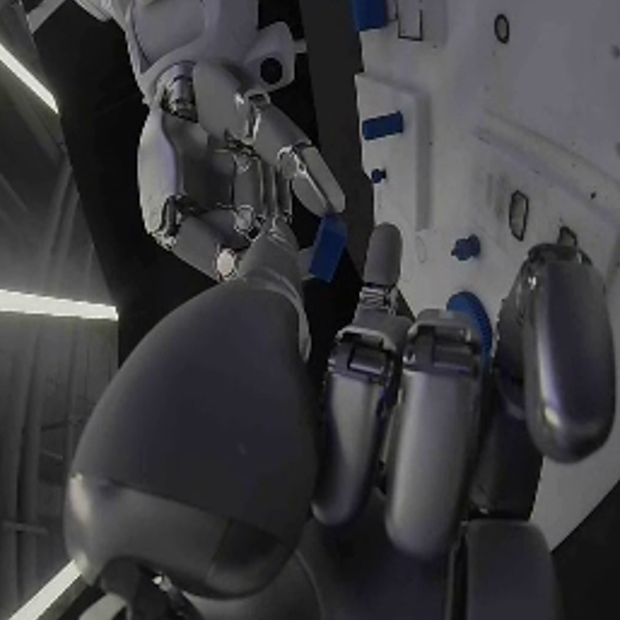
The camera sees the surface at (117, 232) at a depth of 1236 mm.
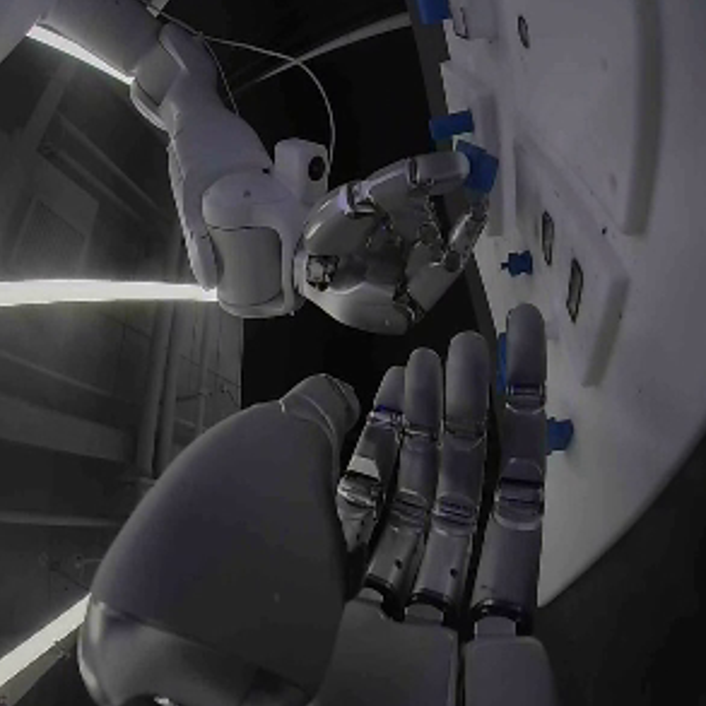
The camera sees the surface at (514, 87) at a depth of 182 mm.
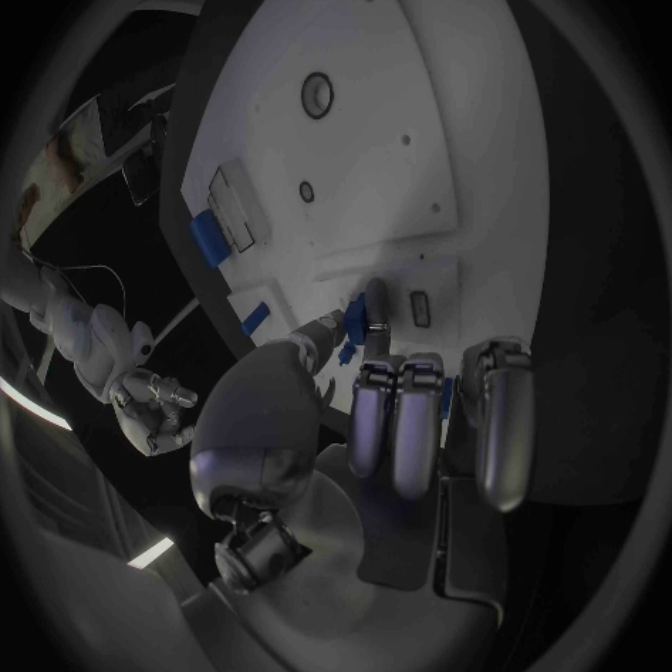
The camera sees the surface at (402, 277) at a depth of 113 mm.
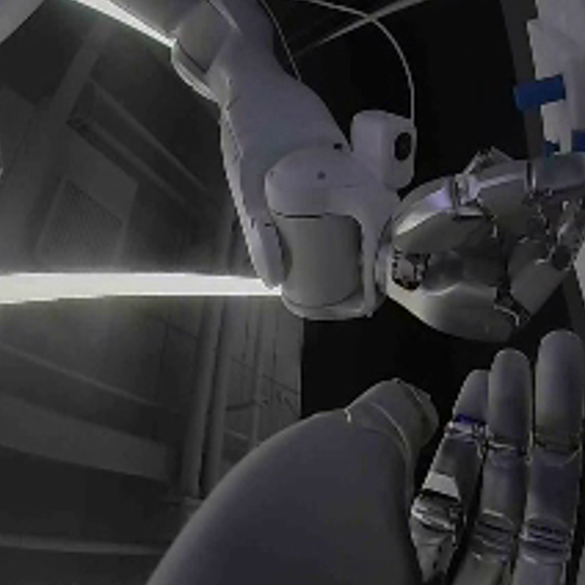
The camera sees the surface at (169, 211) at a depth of 2697 mm.
